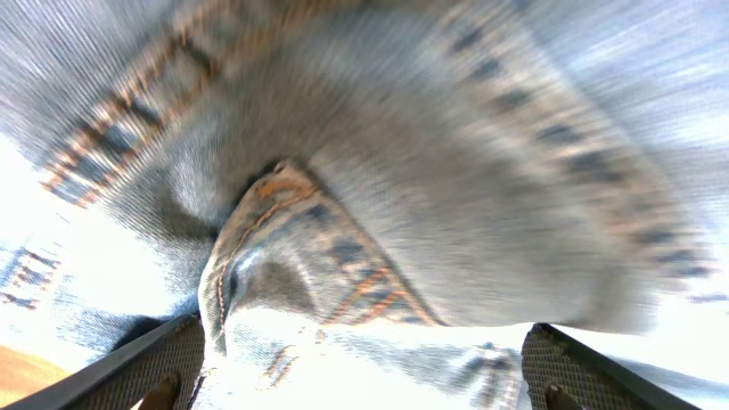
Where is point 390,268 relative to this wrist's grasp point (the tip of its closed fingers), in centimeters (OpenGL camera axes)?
(0.8, 1.5, -1.4)

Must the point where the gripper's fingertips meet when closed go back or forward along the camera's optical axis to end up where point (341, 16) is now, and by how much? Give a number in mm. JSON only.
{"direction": "back", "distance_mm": 22}

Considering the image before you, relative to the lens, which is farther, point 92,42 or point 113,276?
point 113,276

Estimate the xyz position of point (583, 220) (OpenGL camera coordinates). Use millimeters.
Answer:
(56, -4, -95)

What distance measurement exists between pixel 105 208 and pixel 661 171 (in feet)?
0.46

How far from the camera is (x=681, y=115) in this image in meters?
0.08

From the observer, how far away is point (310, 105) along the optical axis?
0.09 metres

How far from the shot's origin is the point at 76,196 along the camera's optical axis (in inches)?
3.88

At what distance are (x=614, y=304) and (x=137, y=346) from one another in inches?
5.03

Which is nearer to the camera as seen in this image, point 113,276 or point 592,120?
point 592,120

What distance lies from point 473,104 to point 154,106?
0.07m

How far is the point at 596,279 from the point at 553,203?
3.3cm

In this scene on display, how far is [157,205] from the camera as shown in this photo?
10.1 cm

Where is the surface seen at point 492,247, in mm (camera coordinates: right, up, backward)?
(36, -12, -105)

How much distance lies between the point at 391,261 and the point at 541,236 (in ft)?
0.14

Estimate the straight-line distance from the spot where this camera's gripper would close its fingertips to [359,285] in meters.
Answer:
0.02

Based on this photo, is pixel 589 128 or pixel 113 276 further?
pixel 113 276

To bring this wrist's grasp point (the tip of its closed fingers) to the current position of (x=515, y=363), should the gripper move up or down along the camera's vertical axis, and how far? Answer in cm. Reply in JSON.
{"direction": "down", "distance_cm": 2.3}

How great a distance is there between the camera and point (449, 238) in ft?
0.34

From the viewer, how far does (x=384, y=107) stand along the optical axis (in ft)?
0.27

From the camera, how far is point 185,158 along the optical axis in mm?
95

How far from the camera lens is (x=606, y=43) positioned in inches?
2.75

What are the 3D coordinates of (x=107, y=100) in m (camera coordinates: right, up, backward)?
(-0.061, 0.025, -0.086)

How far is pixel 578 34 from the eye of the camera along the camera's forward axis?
6.9 cm

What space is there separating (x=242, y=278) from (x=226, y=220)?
0.69 inches
